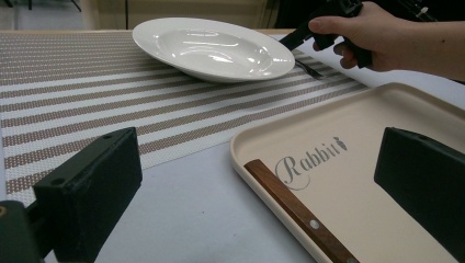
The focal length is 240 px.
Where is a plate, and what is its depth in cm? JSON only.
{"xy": [218, 52], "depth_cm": 36.7}
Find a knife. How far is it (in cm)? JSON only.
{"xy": [297, 36], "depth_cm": 38.8}
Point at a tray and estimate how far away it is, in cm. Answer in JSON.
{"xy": [333, 133], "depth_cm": 25.5}
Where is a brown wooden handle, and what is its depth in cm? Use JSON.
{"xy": [330, 244], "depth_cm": 13.7}
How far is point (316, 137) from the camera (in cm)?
24.1
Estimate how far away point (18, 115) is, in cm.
19.1
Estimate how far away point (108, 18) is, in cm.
131.8
